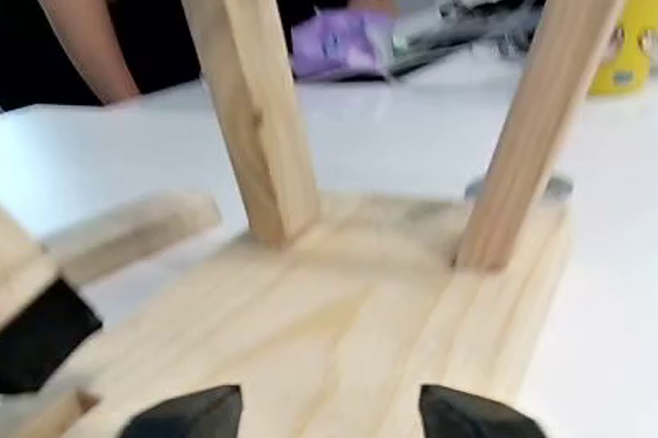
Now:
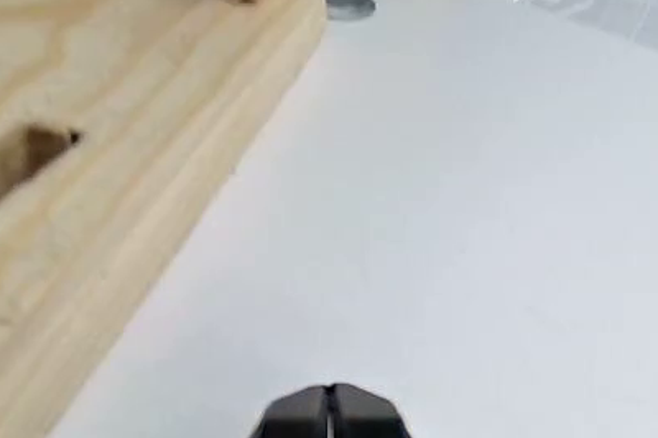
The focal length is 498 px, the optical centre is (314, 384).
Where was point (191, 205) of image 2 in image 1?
out of view
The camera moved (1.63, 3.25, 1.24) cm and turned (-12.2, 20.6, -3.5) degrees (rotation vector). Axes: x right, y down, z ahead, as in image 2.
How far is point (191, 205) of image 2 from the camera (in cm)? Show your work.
In image 1: out of view, so can't triangulate
Depth by eye ≈ 13.2 cm
